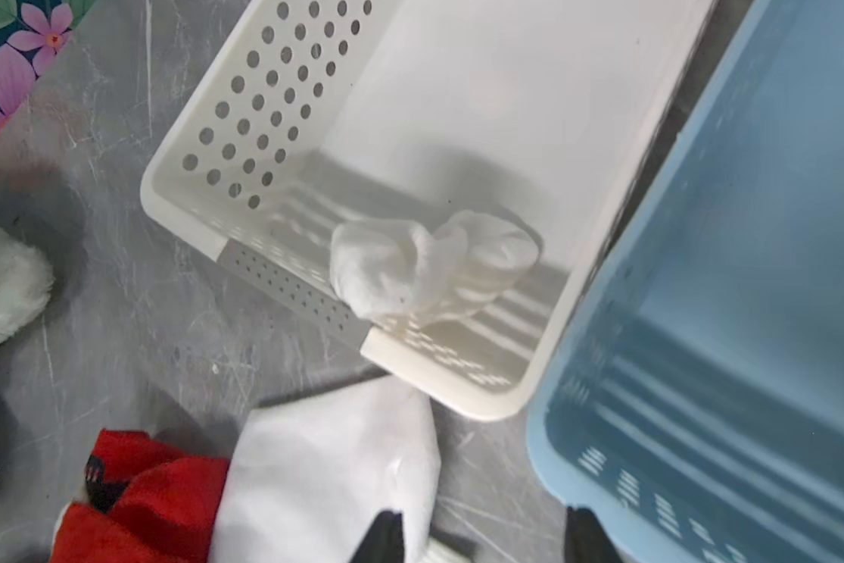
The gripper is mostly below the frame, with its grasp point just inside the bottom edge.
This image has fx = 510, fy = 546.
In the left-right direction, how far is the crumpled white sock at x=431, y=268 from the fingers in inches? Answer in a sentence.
It comes to 0.6 inches left.
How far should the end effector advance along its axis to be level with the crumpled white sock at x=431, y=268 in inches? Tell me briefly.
Approx. 4.4 inches.
